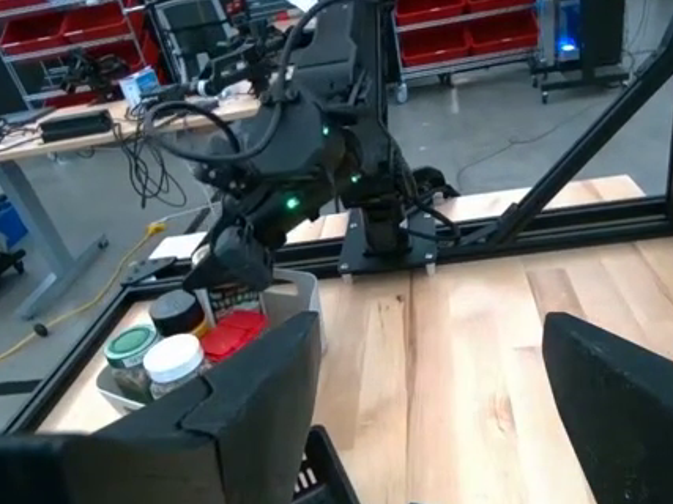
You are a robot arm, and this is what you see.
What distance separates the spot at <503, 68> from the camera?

That's 462.1 cm.

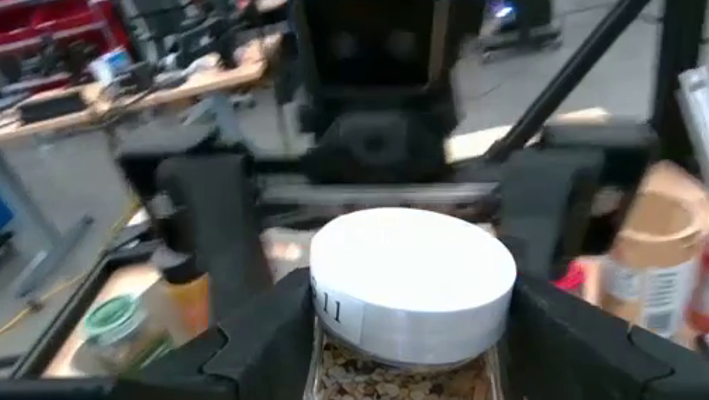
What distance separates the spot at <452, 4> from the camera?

That's 13.6 cm.

